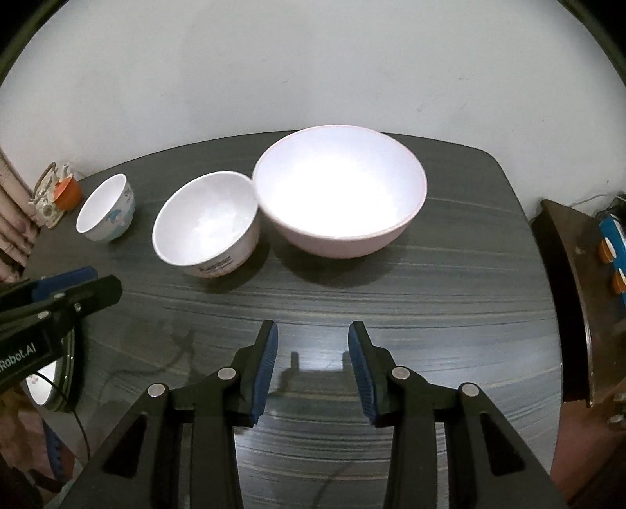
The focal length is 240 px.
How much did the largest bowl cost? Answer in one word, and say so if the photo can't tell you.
Unknown
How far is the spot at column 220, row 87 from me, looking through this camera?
~28.6 cm
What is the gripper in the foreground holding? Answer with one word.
Nothing
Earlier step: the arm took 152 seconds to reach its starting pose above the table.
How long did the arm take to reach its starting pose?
The arm took 152 seconds to reach its starting pose.
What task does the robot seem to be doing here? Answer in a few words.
Stacking or arranging bowls
